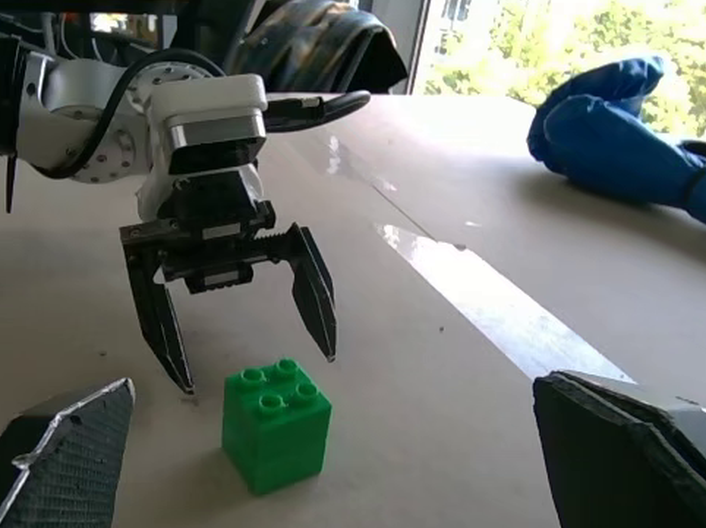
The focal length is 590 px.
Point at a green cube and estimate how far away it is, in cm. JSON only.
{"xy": [276, 411], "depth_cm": 21.4}
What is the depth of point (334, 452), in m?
0.257
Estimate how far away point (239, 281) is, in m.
0.301
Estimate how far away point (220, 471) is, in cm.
24.4
